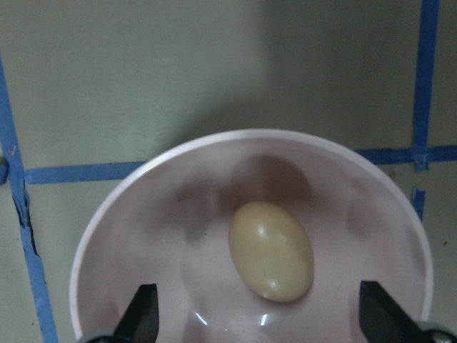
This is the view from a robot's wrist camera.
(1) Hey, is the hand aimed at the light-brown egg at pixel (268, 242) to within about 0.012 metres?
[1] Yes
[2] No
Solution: 2
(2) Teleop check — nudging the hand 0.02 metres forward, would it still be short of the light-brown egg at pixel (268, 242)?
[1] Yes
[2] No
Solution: 2
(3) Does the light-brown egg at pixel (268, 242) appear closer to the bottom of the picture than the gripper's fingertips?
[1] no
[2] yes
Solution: 1
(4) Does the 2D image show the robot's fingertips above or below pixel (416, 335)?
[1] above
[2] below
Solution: 1
